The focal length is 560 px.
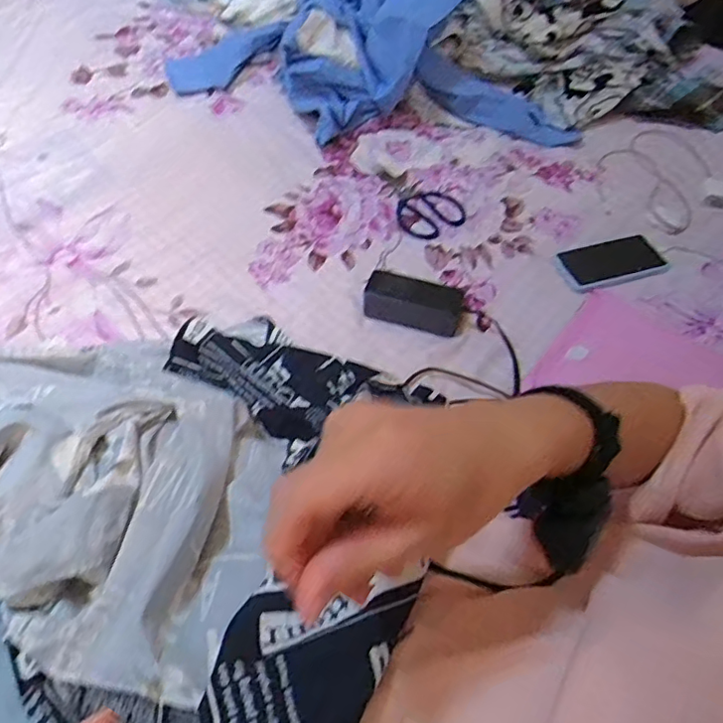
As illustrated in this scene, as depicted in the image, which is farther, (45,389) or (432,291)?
(432,291)

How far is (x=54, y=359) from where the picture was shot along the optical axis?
25.23 inches

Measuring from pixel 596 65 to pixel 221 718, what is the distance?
1228mm

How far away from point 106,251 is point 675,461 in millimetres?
766

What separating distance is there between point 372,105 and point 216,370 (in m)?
0.611

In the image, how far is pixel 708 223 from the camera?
91.2 centimetres

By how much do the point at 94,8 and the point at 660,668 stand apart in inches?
60.43

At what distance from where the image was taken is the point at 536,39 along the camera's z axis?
3.535 ft

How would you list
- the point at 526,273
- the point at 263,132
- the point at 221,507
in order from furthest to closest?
the point at 263,132 → the point at 526,273 → the point at 221,507

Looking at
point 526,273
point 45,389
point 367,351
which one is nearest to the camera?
point 45,389

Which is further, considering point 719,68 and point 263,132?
point 719,68

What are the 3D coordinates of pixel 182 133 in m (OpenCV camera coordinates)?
(-0.314, -0.399, 0.980)

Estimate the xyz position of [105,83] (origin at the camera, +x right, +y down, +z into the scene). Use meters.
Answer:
(-0.487, -0.529, 1.067)

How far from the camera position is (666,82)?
1135 mm

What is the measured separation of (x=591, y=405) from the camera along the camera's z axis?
340mm

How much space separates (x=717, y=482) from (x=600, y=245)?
601 millimetres

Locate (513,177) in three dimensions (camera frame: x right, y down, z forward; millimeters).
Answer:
(264, -319, 970)

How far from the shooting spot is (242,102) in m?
1.043

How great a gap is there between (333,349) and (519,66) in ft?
2.470

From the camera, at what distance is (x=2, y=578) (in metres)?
0.428

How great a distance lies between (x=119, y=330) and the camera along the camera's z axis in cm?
74.2

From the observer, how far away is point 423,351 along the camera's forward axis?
0.734 m

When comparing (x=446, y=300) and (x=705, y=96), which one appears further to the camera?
(x=705, y=96)
